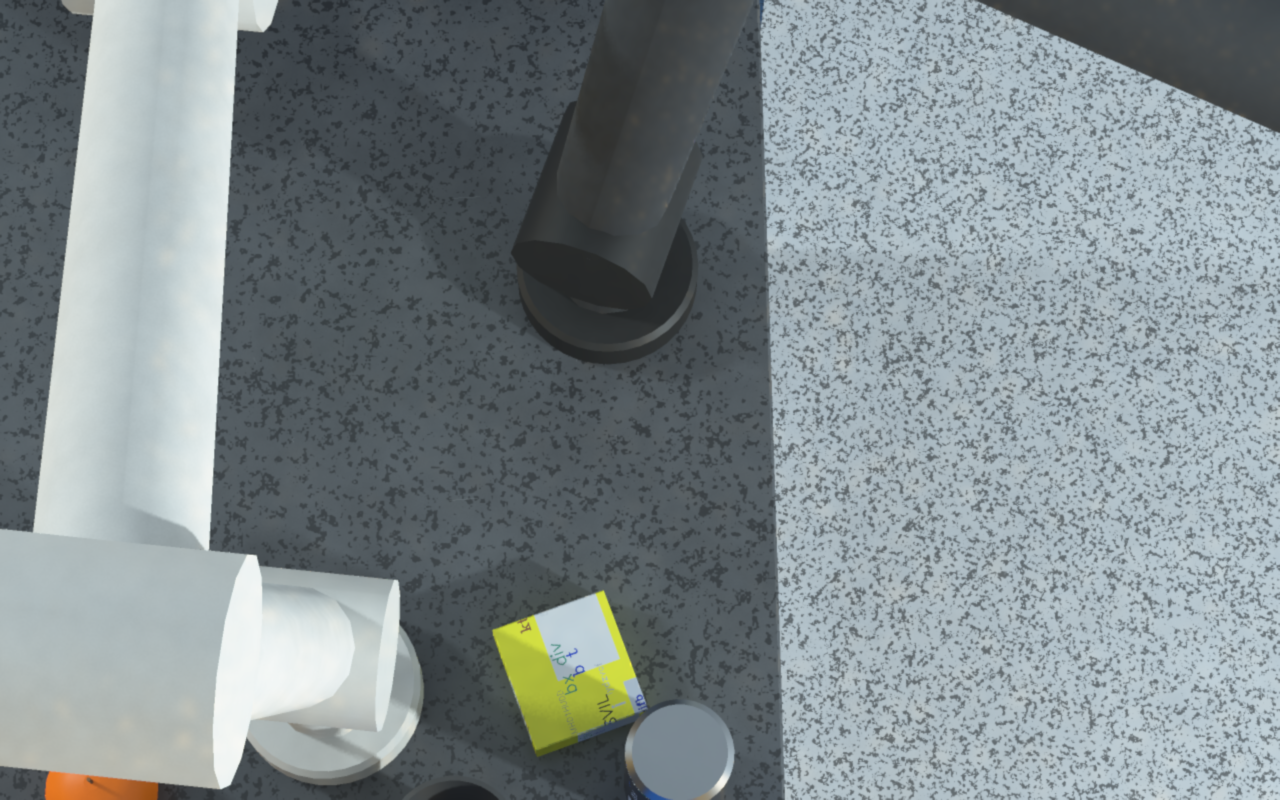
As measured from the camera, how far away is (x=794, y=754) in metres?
2.259

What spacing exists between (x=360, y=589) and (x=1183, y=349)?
1.176 metres

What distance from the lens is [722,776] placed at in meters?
1.474

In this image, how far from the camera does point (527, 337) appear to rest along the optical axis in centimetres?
168.6

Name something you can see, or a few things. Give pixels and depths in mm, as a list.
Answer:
- box (570, 673): 1588 mm

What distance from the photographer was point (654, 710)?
4.876 ft

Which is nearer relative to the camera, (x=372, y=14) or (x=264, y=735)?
(x=264, y=735)

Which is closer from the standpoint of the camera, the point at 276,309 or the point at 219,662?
the point at 219,662

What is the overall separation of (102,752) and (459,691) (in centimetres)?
69.5

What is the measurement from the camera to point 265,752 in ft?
5.130

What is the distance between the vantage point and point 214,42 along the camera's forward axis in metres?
1.172

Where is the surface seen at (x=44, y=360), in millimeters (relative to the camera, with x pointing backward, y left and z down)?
(-1677, 406, -27)

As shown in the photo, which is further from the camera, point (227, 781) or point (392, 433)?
point (392, 433)

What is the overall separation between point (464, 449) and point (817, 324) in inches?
31.04

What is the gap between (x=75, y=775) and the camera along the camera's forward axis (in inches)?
60.18

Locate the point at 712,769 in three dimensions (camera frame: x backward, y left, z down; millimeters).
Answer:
(-1475, -44, 222)

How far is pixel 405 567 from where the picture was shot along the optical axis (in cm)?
163.6

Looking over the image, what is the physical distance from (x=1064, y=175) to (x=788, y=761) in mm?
649
